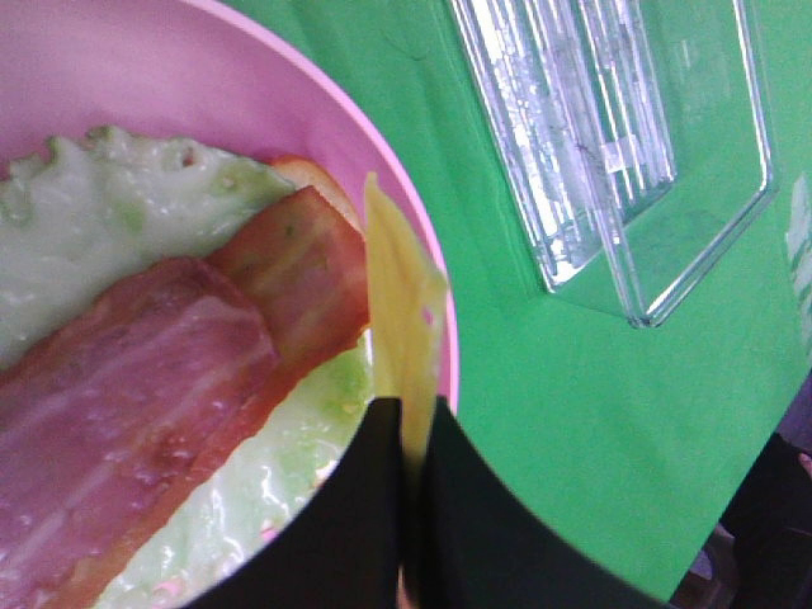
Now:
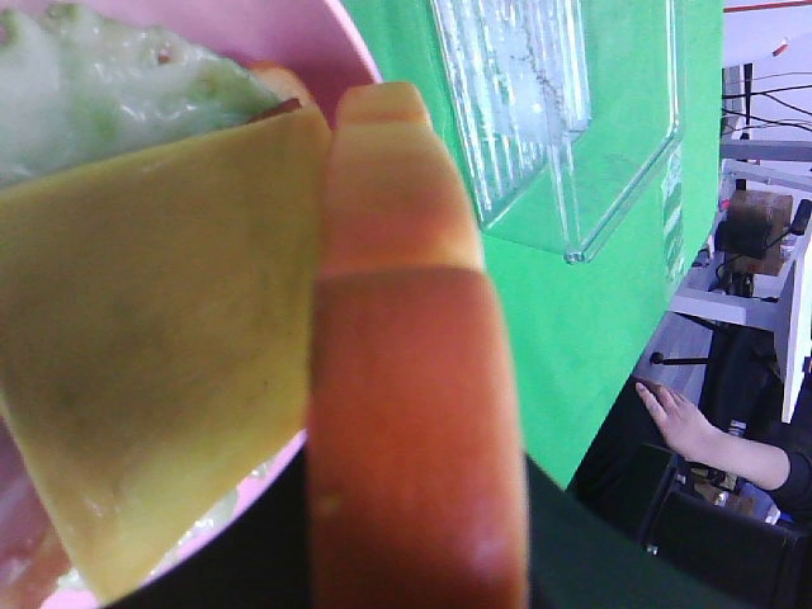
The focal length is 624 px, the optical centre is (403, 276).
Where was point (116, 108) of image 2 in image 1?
[144, 206]
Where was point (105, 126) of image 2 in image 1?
[134, 221]
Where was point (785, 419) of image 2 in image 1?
out of view
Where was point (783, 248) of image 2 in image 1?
out of view
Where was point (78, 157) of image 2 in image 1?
[109, 249]
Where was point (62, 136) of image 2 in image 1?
[96, 232]
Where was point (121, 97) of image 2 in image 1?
[148, 197]
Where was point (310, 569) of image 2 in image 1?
on the gripper
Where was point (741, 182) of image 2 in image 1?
out of view
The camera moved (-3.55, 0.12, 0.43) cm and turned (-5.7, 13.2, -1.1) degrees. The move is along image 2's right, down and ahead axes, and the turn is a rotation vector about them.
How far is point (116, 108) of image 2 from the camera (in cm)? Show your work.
Same point in image 1: (144, 206)
Lens distortion: small
Without the rotation = (144, 206) rotated by (5.7, -13.2, 1.1) degrees = (-51, 120)
Disparity in x = -51 − 116 = -167 px
Pixels from centre = -51 − 403 = -454 px
Depth = (focal length × move right − pixels from centre × move ahead) ÷ disparity = (624 × (-3.55) − (-454) × 0.43) ÷ (-167) = (-2215.2 − (-195.22)) ÷ (-167) = -2019.98 ÷ (-167) = 12.1 cm
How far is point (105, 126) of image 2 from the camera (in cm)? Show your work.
Same point in image 1: (134, 221)
Lens distortion: small
Without the rotation = (134, 221) rotated by (5.7, -13.2, 1.1) degrees = (-63, 137)
Disparity in x = -63 − 105 = -168 px
Pixels from centre = -63 − 403 = -466 px
Depth = (focal length × move right − pixels from centre × move ahead) ÷ disparity = (624 × (-3.55) − (-466) × 0.43) ÷ (-168) = (-2215.2 − (-200.38)) ÷ (-168) = -2014.82 ÷ (-168) = 12.0 cm
